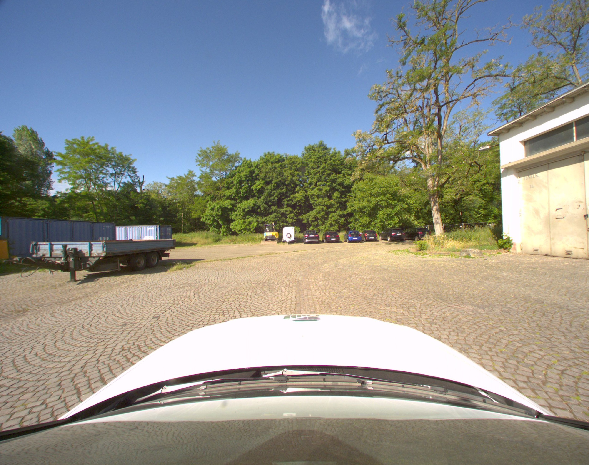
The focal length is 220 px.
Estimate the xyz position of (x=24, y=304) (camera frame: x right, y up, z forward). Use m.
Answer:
(-6.62, -1.76, 5.33)

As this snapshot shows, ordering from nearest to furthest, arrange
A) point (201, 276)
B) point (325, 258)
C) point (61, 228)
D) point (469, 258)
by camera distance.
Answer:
point (201, 276)
point (469, 258)
point (325, 258)
point (61, 228)

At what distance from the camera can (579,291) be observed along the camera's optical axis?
4.28m

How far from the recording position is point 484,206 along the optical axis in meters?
26.9

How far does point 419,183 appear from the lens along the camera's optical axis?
46.1ft

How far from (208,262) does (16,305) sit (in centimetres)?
754

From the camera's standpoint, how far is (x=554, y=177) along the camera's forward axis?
27.0ft

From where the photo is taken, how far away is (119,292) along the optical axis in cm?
631

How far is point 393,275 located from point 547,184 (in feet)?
24.9

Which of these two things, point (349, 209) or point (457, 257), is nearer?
point (457, 257)

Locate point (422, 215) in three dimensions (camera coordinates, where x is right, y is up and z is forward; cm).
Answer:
(2626, 322, 4682)

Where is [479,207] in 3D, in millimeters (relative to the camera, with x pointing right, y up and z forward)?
(22664, 2901, 27569)

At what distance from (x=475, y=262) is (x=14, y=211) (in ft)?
124

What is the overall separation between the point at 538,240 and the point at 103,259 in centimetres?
1739

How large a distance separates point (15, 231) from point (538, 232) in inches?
993

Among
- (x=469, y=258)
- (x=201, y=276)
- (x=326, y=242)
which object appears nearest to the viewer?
(x=201, y=276)

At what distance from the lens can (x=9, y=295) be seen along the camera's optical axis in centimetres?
609

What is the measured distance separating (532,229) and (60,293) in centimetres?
1679

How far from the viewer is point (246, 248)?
2229 cm

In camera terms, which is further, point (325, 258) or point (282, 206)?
point (282, 206)

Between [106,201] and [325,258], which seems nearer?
[325,258]

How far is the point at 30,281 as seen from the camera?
7.91 meters

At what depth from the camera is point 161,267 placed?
36.3 feet
